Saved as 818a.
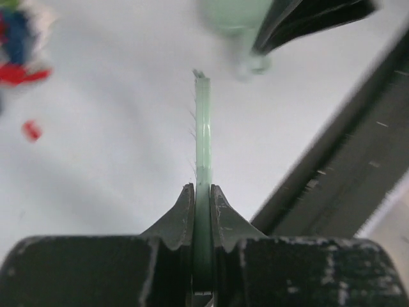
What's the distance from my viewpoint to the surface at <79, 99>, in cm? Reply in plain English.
The distance from the camera to the surface at <79, 99> is 43.1 centimetres.
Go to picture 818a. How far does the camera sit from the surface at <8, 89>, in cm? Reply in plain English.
Measured from the camera, the surface at <8, 89> is 43.3 centimetres away.
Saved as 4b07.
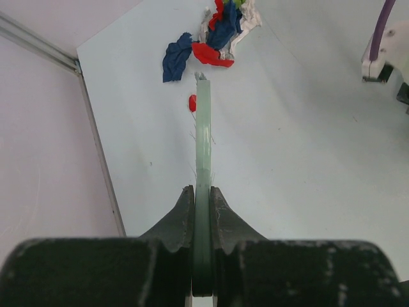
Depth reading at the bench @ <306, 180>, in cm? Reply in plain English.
From the look of it, the bench @ <306, 180> is 40.9 centimetres from the camera.
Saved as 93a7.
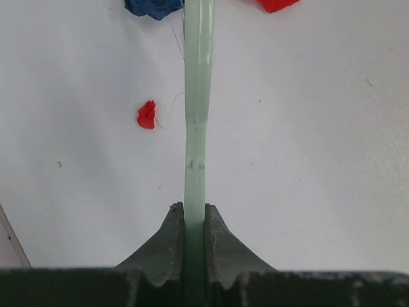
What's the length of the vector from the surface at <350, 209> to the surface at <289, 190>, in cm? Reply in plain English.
From the surface at <350, 209> to the surface at <289, 190> it is 6.9 centimetres.
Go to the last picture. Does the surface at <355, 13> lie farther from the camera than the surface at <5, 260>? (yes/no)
No
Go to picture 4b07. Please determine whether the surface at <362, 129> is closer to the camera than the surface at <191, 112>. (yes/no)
Yes
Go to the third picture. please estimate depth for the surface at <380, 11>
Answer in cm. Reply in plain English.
The distance between the lens and the surface at <380, 11> is 34.1 centimetres.
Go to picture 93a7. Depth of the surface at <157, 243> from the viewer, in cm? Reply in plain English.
The distance between the lens and the surface at <157, 243> is 9.5 centimetres.
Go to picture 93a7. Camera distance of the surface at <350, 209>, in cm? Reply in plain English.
The range from the camera to the surface at <350, 209> is 34.9 centimetres.
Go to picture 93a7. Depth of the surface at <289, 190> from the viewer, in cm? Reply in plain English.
The z-distance from the camera to the surface at <289, 190> is 35.8 centimetres.
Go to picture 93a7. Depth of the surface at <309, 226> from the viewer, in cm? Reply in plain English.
The distance between the lens and the surface at <309, 226> is 35.6 centimetres.
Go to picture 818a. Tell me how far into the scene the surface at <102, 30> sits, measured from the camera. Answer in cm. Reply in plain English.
The camera sees the surface at <102, 30> at a depth of 42.5 centimetres.
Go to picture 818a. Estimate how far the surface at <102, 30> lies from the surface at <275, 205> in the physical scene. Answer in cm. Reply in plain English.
The surface at <275, 205> and the surface at <102, 30> sit about 42.4 centimetres from each other.
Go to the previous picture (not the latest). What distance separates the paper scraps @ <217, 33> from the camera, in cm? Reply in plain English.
Along the camera's viewing axis, the paper scraps @ <217, 33> are 46.2 centimetres out.
